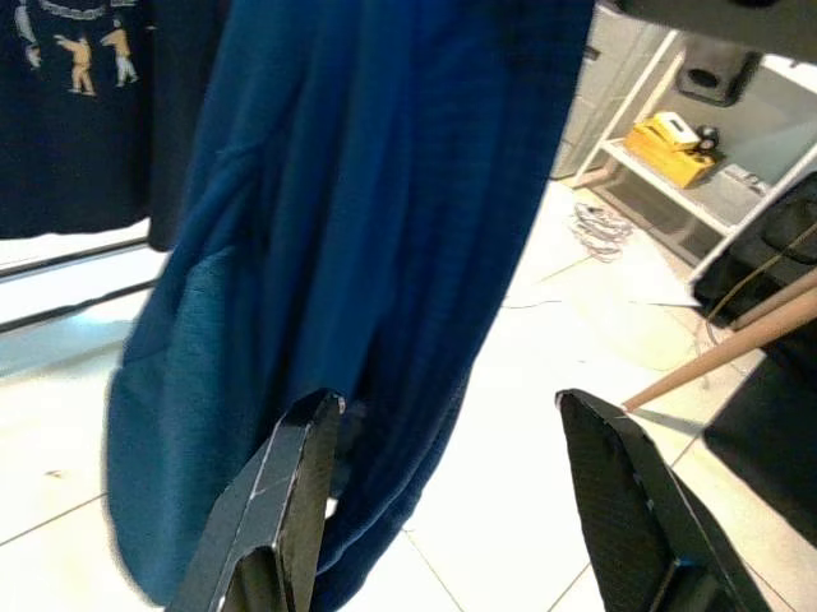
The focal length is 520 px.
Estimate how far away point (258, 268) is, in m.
0.122
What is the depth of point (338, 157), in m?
0.108
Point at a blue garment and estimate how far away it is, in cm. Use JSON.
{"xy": [378, 134], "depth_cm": 10.2}
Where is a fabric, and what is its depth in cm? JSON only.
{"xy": [104, 77], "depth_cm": 51.6}
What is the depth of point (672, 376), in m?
1.035
